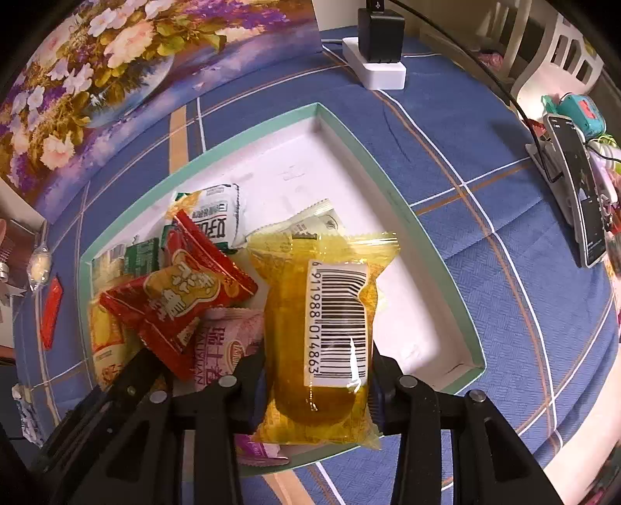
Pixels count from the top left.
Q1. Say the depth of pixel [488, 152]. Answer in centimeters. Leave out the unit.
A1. 17.0

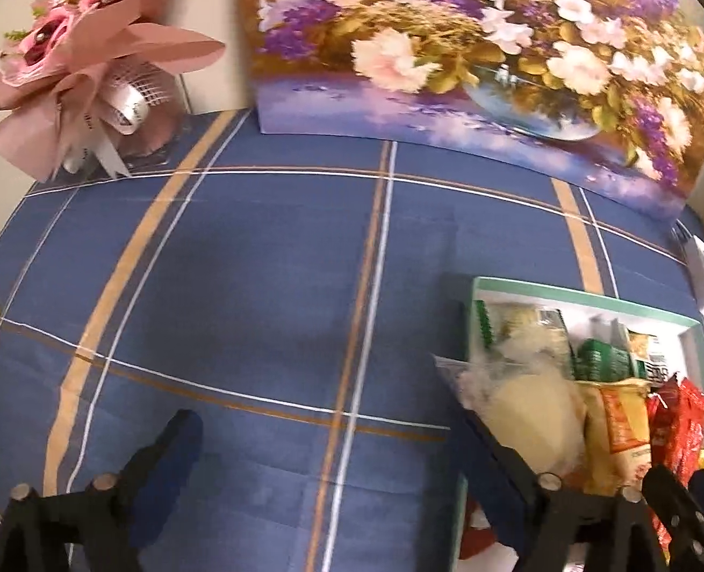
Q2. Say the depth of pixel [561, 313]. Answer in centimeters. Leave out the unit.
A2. 22.3

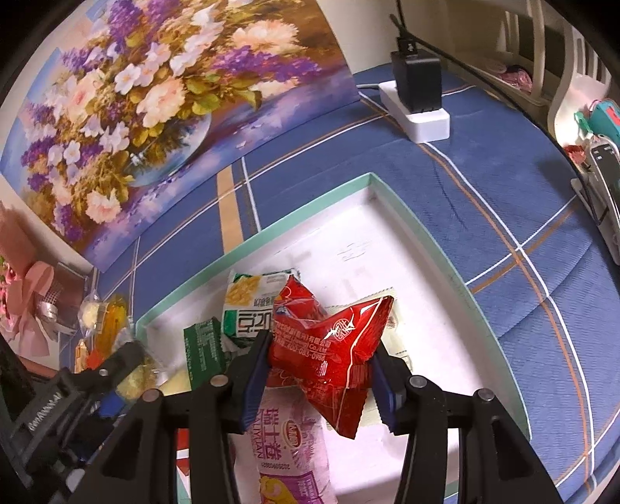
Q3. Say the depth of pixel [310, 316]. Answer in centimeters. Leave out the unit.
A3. 11.4

